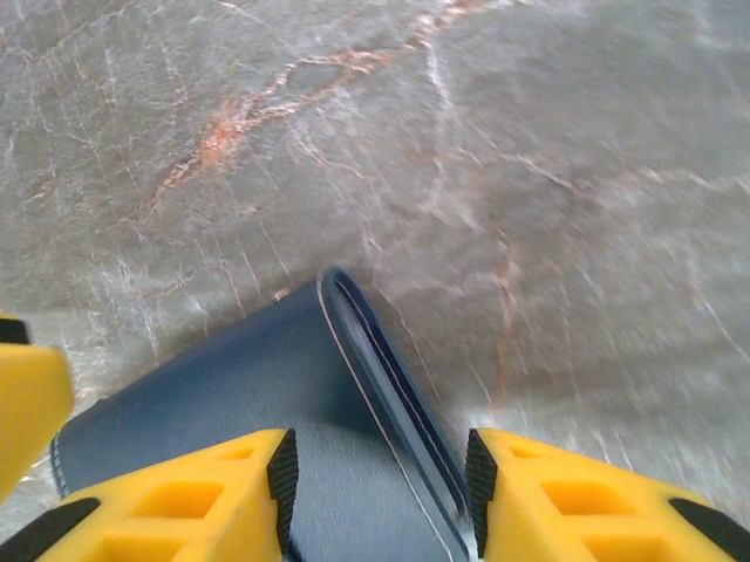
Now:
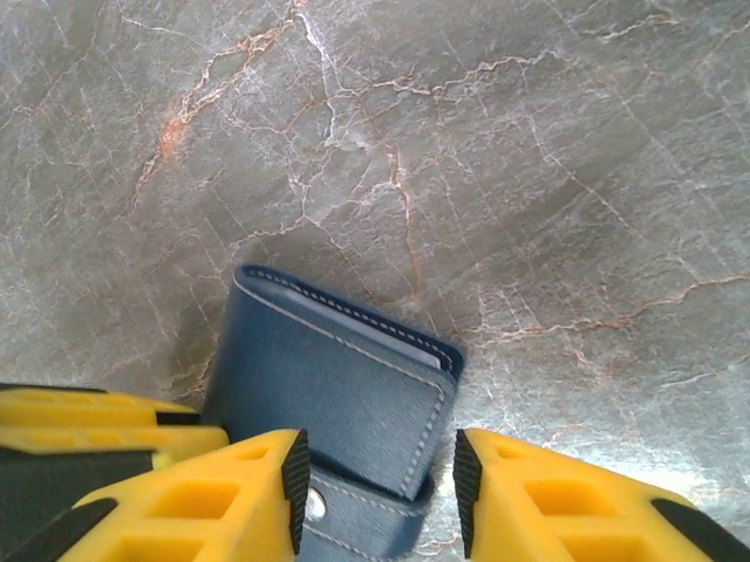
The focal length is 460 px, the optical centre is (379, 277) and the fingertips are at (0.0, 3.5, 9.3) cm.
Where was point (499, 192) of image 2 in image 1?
[629, 325]
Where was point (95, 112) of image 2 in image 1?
[120, 85]
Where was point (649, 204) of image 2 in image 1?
out of view
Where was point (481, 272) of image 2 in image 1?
[581, 407]
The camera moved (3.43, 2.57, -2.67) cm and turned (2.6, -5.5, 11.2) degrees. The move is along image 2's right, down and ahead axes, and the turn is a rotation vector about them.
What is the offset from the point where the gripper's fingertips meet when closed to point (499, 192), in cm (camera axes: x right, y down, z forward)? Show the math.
Same point in image 1: (629, 325)
Lens distortion: small
Corrected for the turn = (629, 325) rotated by (-2.6, 5.5, -11.2) degrees = (697, 292)
Disparity in x = 697 − 499 = 198 px
Pixels from centre = 697 − 379 = 318 px
Depth = (focal length × move right − pixels from centre × move ahead) / disparity = (460 × 3.43 − 318 × (-2.67)) / 198 = (1577.8 − (-849.06)) / 198 = 2426.86 / 198 = 12.3 cm
Right of the camera = (x − centre x) × depth / focal length = (499 − 379) × 12.3 / 460 = 3.2 cm
Down from the camera = (y − centre y) × depth / focal length = (192 − 277) × 12.3 / 460 = -2.3 cm
From the fingertips = (right, down, depth) − fingertips = (3.2, -2.3, 12.3) − (0.0, 3.5, 9.3) = (3.2, -5.8, 3.0) cm
Is that point where the fingertips would close? no
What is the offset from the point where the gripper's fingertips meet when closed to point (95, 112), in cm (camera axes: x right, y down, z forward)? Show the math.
Same point in image 1: (120, 85)
Lens distortion: small
Corrected for the turn = (120, 85) rotated by (-2.6, 5.5, -11.2) degrees = (151, 164)
Disparity in x = 151 − 95 = 56 px
Pixels from centre = 151 − 379 = -228 px
Depth = (focal length × move right − pixels from centre × move ahead) / disparity = (460 × 3.43 − (-228) × (-2.67)) / 56 = (1577.8 − 608.76) / 56 = 969.04 / 56 = 17.3 cm
Right of the camera ≈ -10.8 cm
Down from the camera ≈ -6.3 cm
From the fingertips = (right, down, depth) − fingertips = (-10.8, -6.3, 17.3) − (0.0, 3.5, 9.3) = (-10.8, -9.8, 8.0) cm
Is that point where the fingertips would close? no
